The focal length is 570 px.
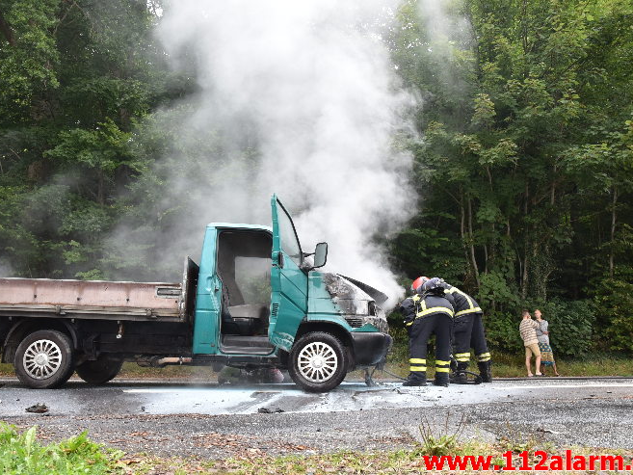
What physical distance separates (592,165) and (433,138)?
147 inches

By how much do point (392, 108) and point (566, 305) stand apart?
7406mm

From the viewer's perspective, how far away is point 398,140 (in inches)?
530

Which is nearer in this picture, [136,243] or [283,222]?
[283,222]

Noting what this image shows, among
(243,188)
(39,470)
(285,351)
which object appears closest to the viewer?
(39,470)

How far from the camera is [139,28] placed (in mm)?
15389

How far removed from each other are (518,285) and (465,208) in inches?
104

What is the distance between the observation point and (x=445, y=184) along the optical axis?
1561 cm

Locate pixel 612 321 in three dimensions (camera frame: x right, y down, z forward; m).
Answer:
(8.24, 2.34, 15.94)

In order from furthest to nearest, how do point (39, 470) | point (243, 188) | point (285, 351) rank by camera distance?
point (243, 188), point (285, 351), point (39, 470)

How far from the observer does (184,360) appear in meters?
7.08

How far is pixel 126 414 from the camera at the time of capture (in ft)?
17.7

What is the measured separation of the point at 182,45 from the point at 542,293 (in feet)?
39.3

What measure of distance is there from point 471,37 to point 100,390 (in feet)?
41.2

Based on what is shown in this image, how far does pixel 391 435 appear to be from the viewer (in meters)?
4.30

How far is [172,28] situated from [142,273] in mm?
6771

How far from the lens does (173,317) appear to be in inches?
267

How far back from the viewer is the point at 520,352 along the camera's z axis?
1455cm

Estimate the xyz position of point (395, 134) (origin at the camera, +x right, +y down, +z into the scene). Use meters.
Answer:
(1.88, -2.46, 13.58)

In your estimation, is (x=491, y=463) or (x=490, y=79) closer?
(x=491, y=463)

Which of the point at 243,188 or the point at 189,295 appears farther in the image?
the point at 243,188

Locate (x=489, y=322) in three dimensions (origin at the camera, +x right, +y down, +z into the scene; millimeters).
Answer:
(4523, 2213, 14883)

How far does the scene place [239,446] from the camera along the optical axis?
3.96 meters
